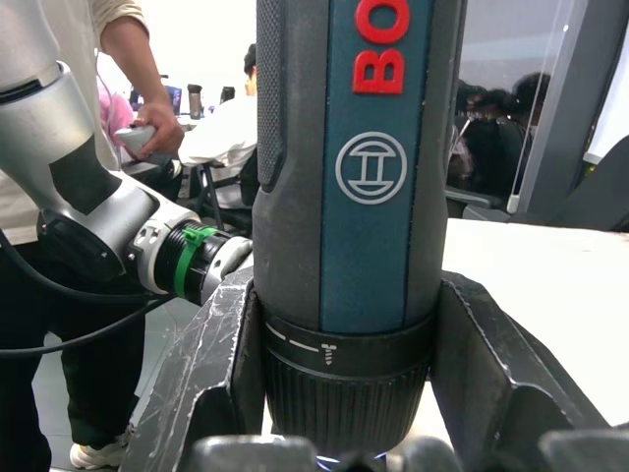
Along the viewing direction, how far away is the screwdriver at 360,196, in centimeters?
6
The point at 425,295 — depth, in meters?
0.07
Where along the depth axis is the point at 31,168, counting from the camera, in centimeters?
24
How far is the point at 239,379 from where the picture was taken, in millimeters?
59
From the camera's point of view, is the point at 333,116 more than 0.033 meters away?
yes
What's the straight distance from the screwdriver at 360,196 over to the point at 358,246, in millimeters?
9
